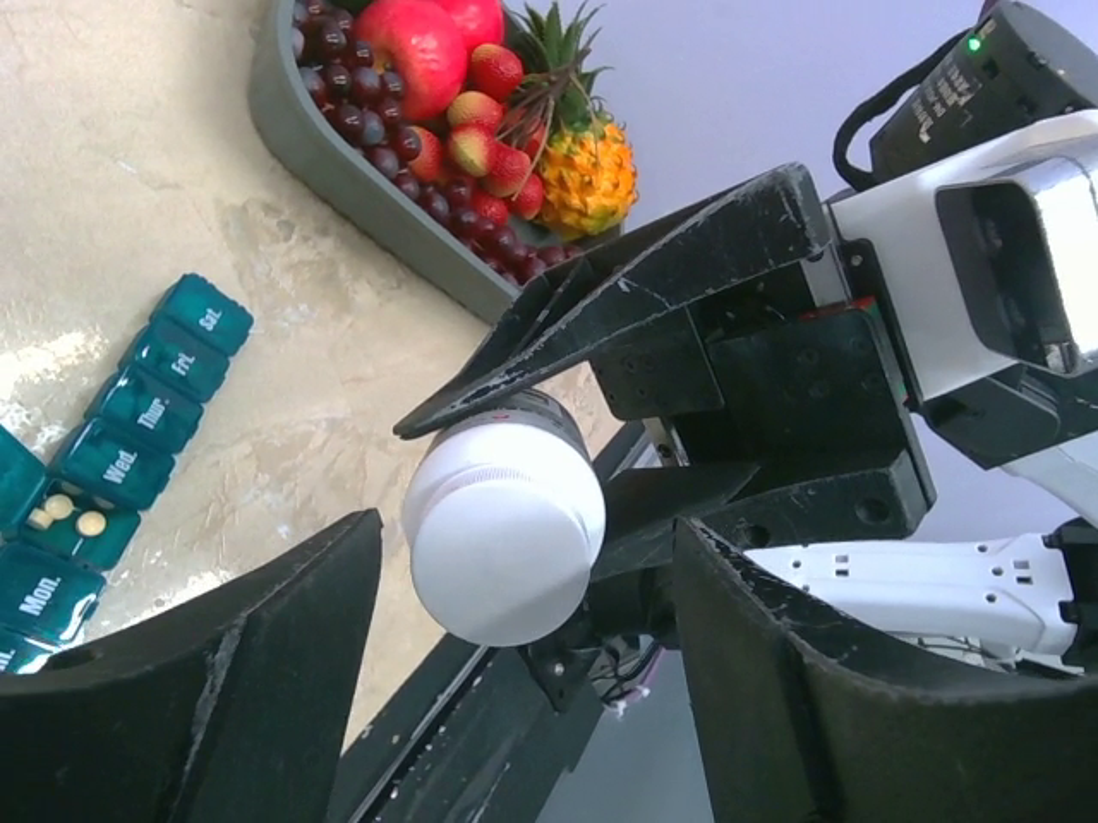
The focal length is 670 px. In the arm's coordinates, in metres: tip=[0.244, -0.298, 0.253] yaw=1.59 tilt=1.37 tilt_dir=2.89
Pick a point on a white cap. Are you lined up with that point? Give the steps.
White cap: at (505, 510)
Where the gripper would land if it went straight down: (523, 527)
Gap right in the picture ~ -0.010 m
Gap up in the picture ~ 0.001 m
Picture right, in the arm's axes = (cos(yaw), sin(yaw)) = (cos(1.59), sin(1.59)) = (-0.019, 1.000)
Picture up, in the arm's axes = (-sin(yaw), cos(yaw)) = (-1.000, -0.019)
Move = gap right * picture right + gap up * picture up = -0.010 * (-0.019, 1.000) + 0.001 * (-1.000, -0.019) = (-0.001, -0.010) m
New position = tip + move = (0.244, -0.298) + (-0.001, -0.010) = (0.243, -0.308) m
Distance to move = sqrt((-0.001)**2 + (-0.010)**2) = 0.010 m
Lined up (within 0.02 m)? 0.010 < 0.02, so yes
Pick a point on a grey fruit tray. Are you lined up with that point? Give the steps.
Grey fruit tray: at (295, 129)
Where the gripper would land if it went straight down: (523, 527)
Gap right in the picture ~ 0.024 m (measured in the arm's xy plane; from this camera angle, the point appears left of the landing spot)
Gap up in the picture ~ 0.257 m
Picture right, in the arm's axes = (cos(yaw), sin(yaw)) = (cos(1.59), sin(1.59)) = (-0.019, 1.000)
Picture up, in the arm's axes = (-sin(yaw), cos(yaw)) = (-1.000, -0.019)
Move = gap right * picture right + gap up * picture up = 0.024 * (-0.019, 1.000) + 0.257 * (-1.000, -0.019) = (-0.257, 0.019) m
New position = tip + move = (0.244, -0.298) + (-0.257, 0.019) = (-0.013, -0.279) m
Distance to move = sqrt((-0.257)**2 + 0.019**2) = 0.258 m
Lined up (within 0.02 m)? 0.258 >= 0.02, so no
